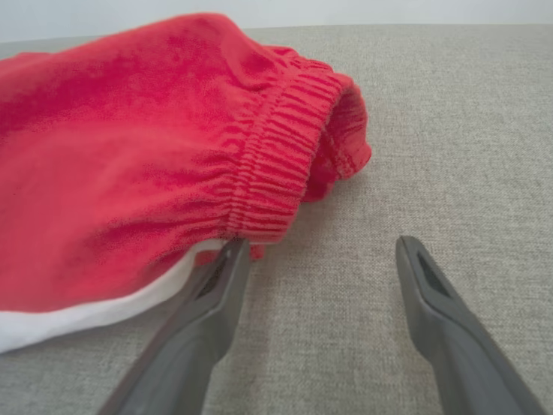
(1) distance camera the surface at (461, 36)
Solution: It's roughly 28.5 centimeters from the lens.
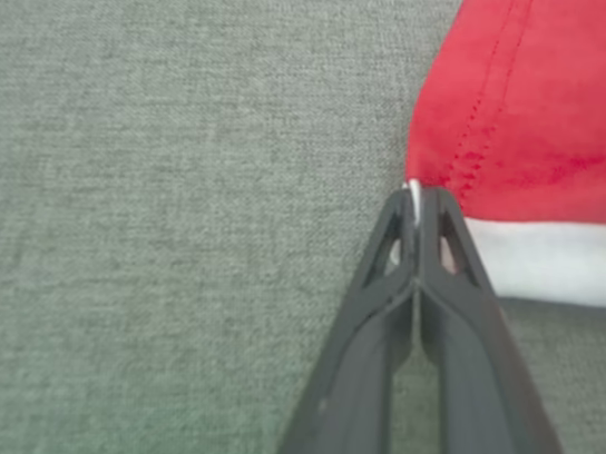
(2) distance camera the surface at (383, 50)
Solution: It's roughly 14.3 centimeters from the lens.
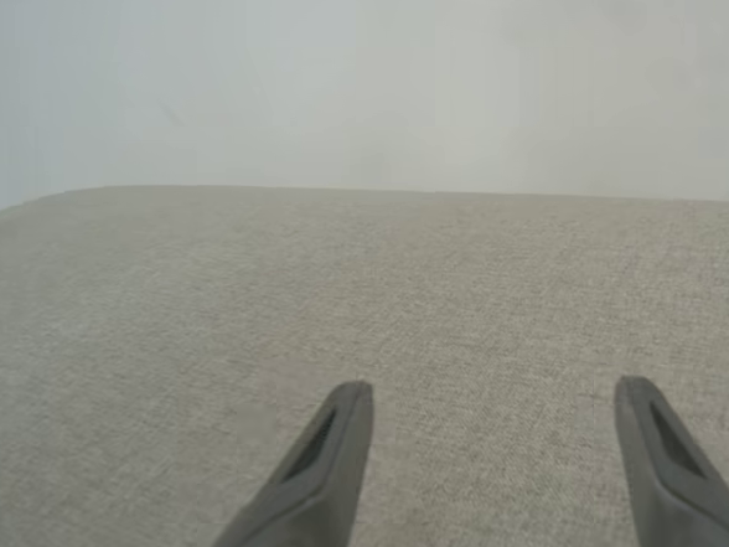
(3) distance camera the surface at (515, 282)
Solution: It's roughly 19.7 centimeters from the lens.
